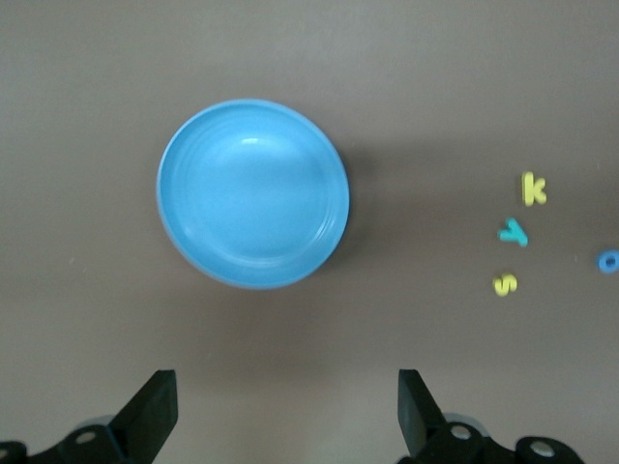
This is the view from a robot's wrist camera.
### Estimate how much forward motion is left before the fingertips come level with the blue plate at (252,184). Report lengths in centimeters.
24.2 centimeters.

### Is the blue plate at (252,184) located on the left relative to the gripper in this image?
yes

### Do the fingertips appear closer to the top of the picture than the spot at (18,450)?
Yes.

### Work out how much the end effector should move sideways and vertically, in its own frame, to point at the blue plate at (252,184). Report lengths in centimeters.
5.3 centimeters left, then 9.7 centimeters up.

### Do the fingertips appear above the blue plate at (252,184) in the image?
No.

